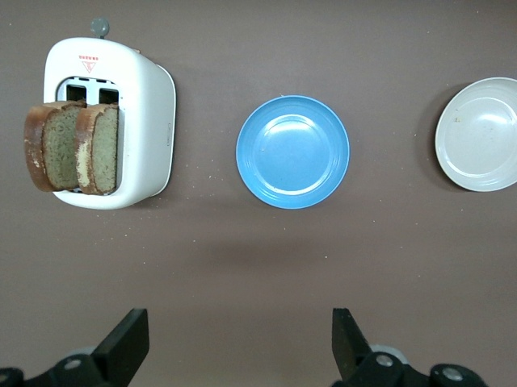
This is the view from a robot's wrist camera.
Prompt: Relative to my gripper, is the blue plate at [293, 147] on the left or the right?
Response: right

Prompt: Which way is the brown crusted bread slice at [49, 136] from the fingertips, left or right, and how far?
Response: 22.5 centimetres left

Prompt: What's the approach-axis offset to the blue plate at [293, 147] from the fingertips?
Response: around 41.0 centimetres

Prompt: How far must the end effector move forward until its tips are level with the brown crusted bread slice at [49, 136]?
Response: around 19.0 centimetres

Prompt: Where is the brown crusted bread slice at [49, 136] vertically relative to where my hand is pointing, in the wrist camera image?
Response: 11.3 centimetres up

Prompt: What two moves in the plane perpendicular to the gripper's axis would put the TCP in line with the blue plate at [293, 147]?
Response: 6.7 centimetres right; 11.6 centimetres up

